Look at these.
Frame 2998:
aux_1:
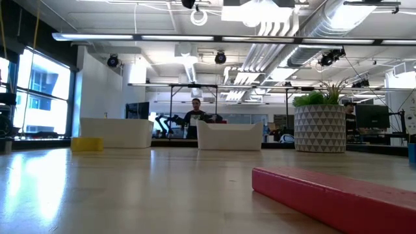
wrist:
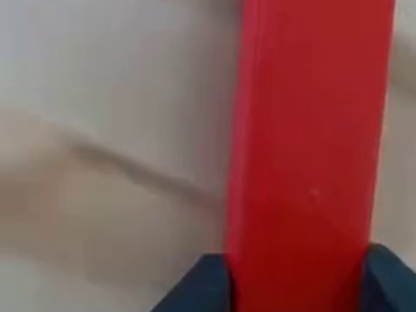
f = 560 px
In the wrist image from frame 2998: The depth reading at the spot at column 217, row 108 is eleven centimetres.
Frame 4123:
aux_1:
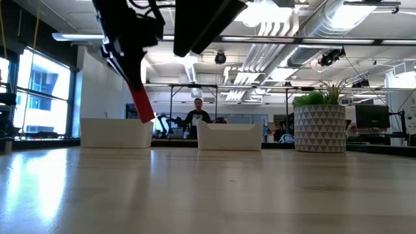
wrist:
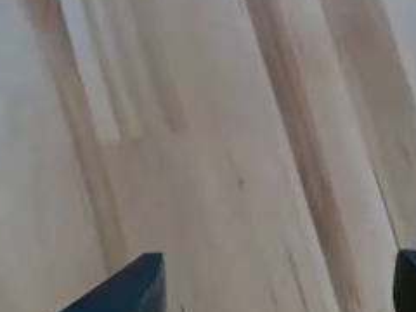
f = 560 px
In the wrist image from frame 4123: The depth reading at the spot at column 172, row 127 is twenty-five centimetres.
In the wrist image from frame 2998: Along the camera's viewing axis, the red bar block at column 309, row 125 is ten centimetres out.
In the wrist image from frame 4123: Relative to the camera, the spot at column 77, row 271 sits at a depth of twenty-two centimetres.
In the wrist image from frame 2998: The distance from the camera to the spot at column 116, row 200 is eleven centimetres.
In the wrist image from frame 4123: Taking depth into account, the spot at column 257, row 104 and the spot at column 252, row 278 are eight centimetres apart.
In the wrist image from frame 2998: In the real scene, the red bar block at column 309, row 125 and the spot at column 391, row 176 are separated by three centimetres, point to point.
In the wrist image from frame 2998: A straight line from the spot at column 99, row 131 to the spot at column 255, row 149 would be three centimetres long.
